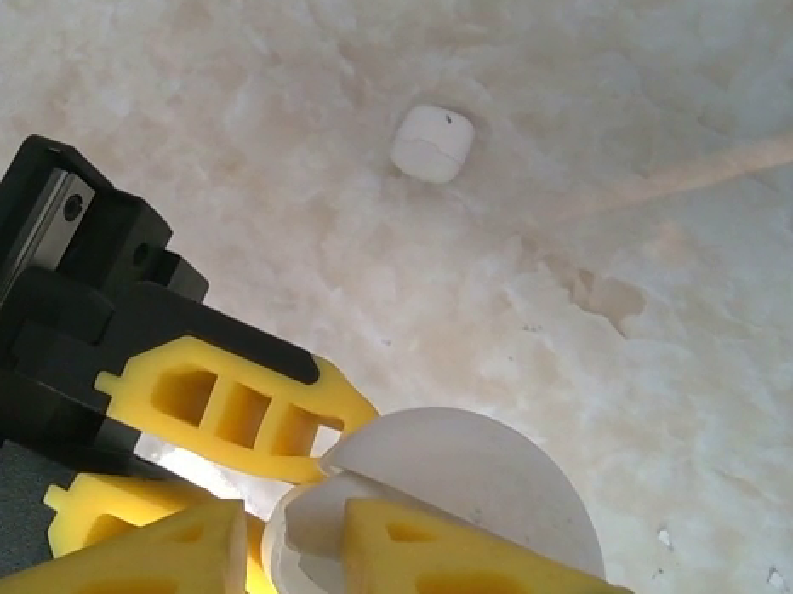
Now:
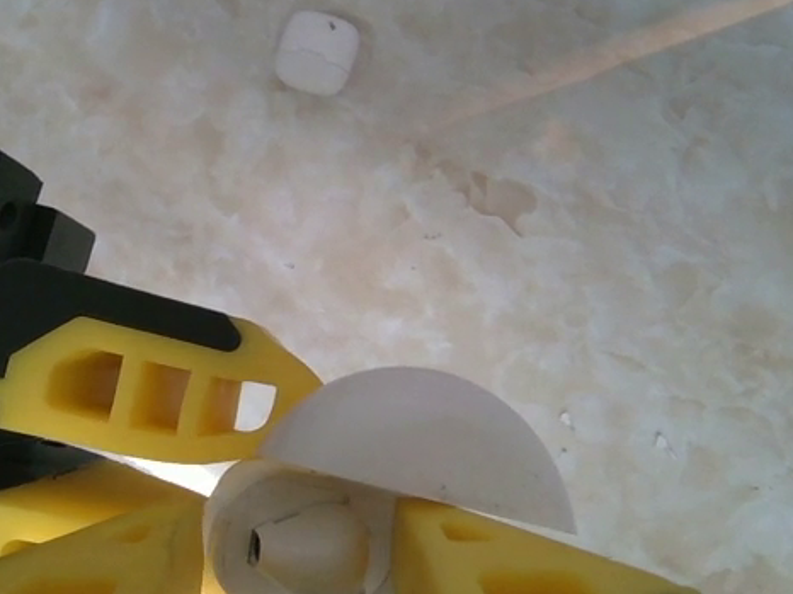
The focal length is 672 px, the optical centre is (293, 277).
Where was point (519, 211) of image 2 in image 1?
[626, 312]
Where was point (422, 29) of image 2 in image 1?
[538, 128]
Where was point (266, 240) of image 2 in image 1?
[366, 316]
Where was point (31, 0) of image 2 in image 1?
[180, 82]
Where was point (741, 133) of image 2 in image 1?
out of view
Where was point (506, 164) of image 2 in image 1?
[614, 263]
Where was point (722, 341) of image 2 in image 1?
out of view
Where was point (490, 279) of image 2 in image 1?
[590, 378]
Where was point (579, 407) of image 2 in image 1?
[680, 526]
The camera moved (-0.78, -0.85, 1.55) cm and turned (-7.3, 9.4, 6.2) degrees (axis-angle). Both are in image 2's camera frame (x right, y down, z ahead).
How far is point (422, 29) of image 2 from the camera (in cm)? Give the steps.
Match in image 1: (538, 128)
Lens distortion: small
With the camera's turn undone = (538, 128) rotated by (7.3, -9.4, -6.2) degrees = (404, 24)
Shift in x = 404 - 422 = -18 px
Pixels from centre = 404 - 293 = 111 px
Depth = (focal length * move right - pixels from centre * move ahead) / shift = (672 * (-0.78) - 111 * 1.55) / (-18) = (-524.16 - 172.05) / (-18) = -696.21 / (-18) = 38.7 cm
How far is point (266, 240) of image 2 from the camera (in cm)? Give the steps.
Match in image 1: (366, 316)
Lens distortion: small
With the camera's turn undone = (366, 316) rotated by (7.3, -9.4, -6.2) degrees = (255, 228)
Shift in y = 228 - 240 = -12 px
Pixels from centre = 228 - 277 = -49 px
Depth = (focal length * move down - pixels from centre * move ahead) / shift = (672 * (-0.85) - (-49) * 1.55) / (-12) = (-571.2 - (-75.95)) / (-12) = -495.25 / (-12) = 41.3 cm
